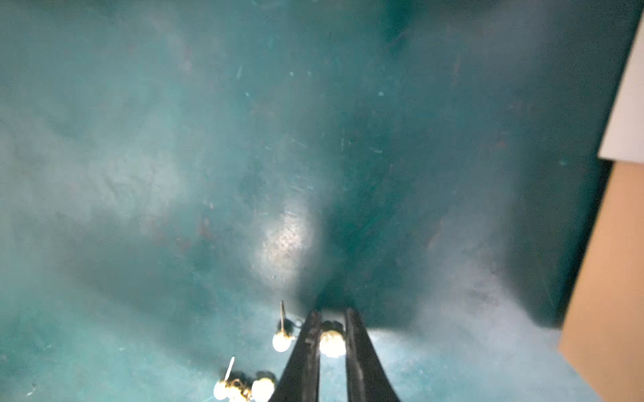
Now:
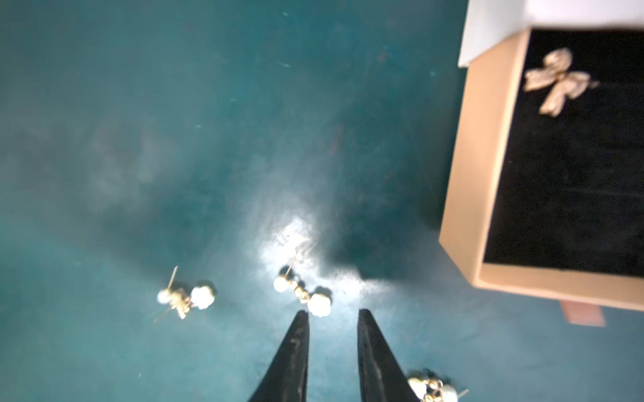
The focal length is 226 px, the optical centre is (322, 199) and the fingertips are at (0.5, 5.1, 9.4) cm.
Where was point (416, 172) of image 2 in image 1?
[530, 265]
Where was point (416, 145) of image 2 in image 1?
[533, 241]
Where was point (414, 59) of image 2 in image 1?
[540, 146]
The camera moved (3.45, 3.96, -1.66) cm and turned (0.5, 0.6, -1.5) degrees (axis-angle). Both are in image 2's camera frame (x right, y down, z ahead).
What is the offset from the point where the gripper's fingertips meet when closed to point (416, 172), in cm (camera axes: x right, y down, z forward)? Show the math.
In image 1: (530, 265)
Lens distortion: small
Without the rotation = (530, 265) rotated by (-0.5, -0.6, 1.5) degrees = (524, 272)
Disparity in x = 524 - 416 = 108 px
Pixels from centre = 524 - 322 = 202 px
Depth = (focal length × move right - pixels from centre × move ahead) / disparity = (226 × 3.45 - 202 × (-1.66)) / 108 = (779.7 - (-335.32)) / 108 = 1115.02 / 108 = 10.3 cm
Right of the camera = (x - centre x) × depth / focal length = (416 - 322) × 10.3 / 226 = 4.3 cm
Down from the camera = (y - centre y) × depth / focal length = (172 - 199) × 10.3 / 226 = -1.2 cm
From the fingertips = (right, down, depth) - fingertips = (4.3, -1.2, 10.3) - (0.5, 5.1, 9.4) = (3.8, -6.3, 0.9) cm
Would the fingertips close on that exact spot? no
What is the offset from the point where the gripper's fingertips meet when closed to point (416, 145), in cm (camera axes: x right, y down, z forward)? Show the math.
In image 1: (533, 241)
Lens distortion: small
Without the rotation = (533, 241) rotated by (-0.5, -0.6, 1.5) degrees = (528, 248)
Disparity in x = 528 - 416 = 112 px
Pixels from centre = 528 - 322 = 206 px
Depth = (focal length × move right - pixels from centre × move ahead) / disparity = (226 × 3.45 - 206 × (-1.66)) / 112 = (779.7 - (-341.96)) / 112 = 1121.66 / 112 = 10.0 cm
Right of the camera ≈ 4.2 cm
Down from the camera ≈ -2.2 cm
From the fingertips = (right, down, depth) - fingertips = (4.2, -2.2, 10.0) - (0.5, 5.1, 9.4) = (3.7, -7.3, 0.6) cm
Would the fingertips close on that exact spot? no
